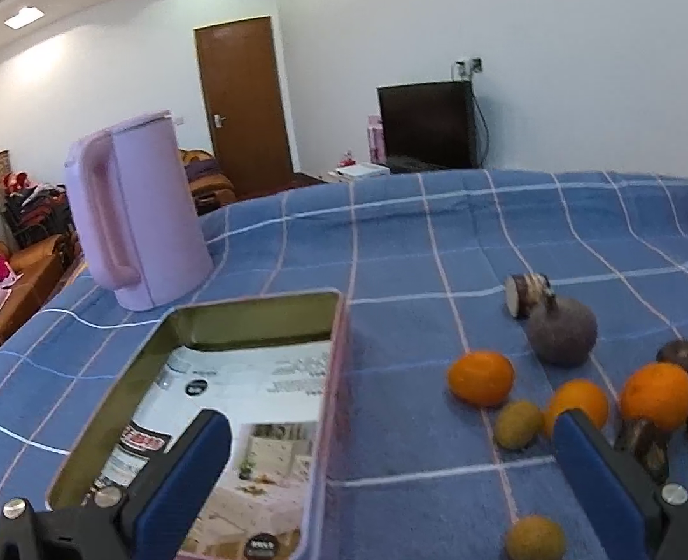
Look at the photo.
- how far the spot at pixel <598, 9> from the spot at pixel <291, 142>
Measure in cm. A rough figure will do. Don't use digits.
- three hundred seventy-eight centimetres
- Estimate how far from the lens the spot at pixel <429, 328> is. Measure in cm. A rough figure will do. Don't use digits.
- twenty-nine centimetres
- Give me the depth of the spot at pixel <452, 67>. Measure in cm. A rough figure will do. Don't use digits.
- one hundred sixty-three centimetres
